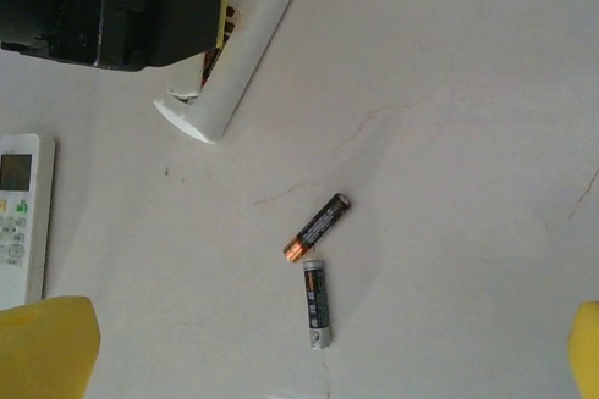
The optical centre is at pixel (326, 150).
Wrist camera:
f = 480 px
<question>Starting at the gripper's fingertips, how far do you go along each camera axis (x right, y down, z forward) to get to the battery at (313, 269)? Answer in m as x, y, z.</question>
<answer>-0.008, 0.027, 0.149</answer>
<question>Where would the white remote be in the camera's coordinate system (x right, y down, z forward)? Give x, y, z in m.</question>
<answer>-0.217, 0.034, 0.338</answer>
